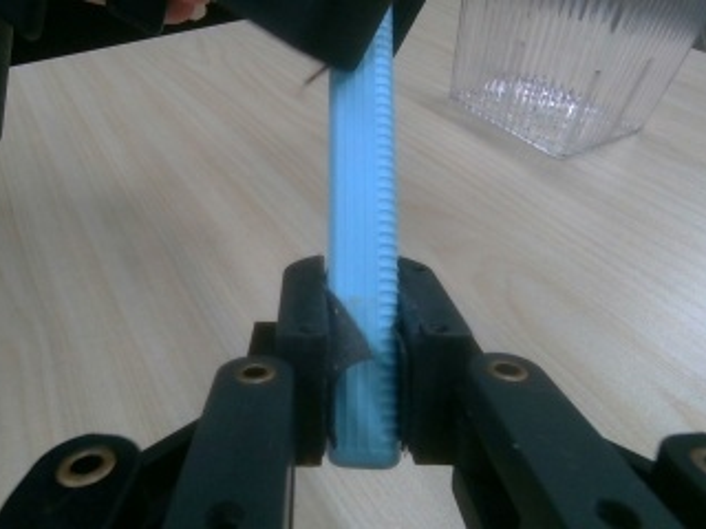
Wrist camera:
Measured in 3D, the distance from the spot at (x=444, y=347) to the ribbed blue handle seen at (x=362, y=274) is 23 mm.
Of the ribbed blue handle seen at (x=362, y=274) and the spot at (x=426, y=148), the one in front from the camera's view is the ribbed blue handle seen at (x=362, y=274).
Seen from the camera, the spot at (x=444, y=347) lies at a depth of 76 mm.
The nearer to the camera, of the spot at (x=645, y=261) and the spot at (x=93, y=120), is the spot at (x=645, y=261).
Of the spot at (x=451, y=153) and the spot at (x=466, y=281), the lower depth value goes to the spot at (x=466, y=281).
